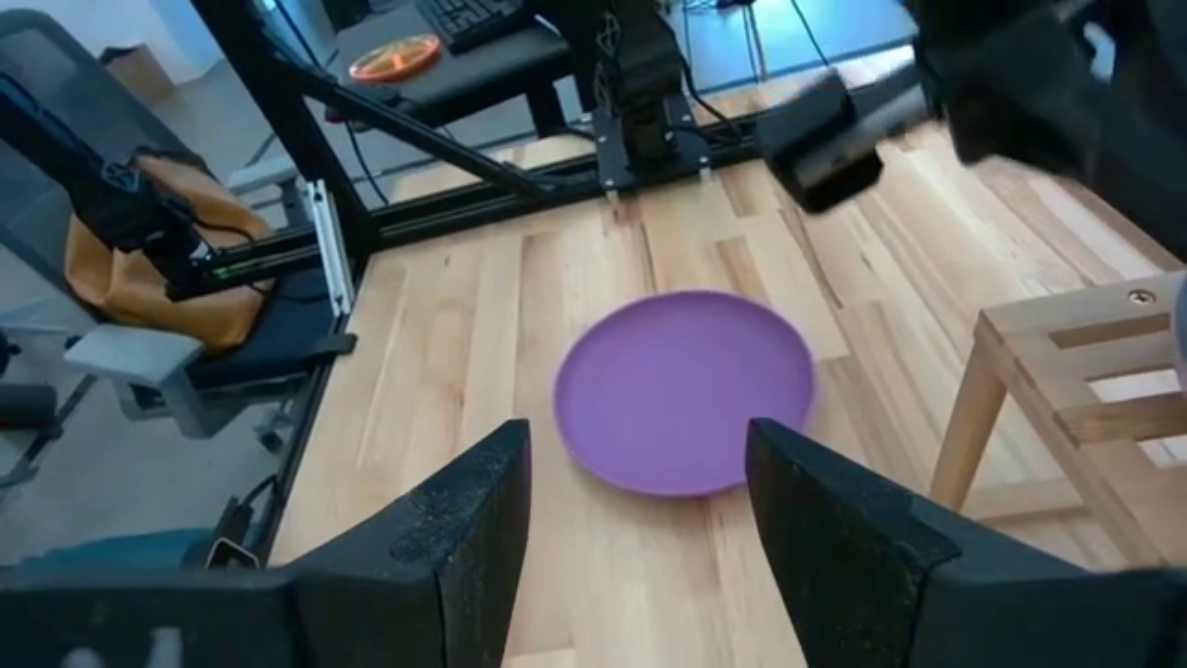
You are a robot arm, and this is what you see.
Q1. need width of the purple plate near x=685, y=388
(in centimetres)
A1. About 19.8 cm.

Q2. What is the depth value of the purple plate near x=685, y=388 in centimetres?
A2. About 47.6 cm.

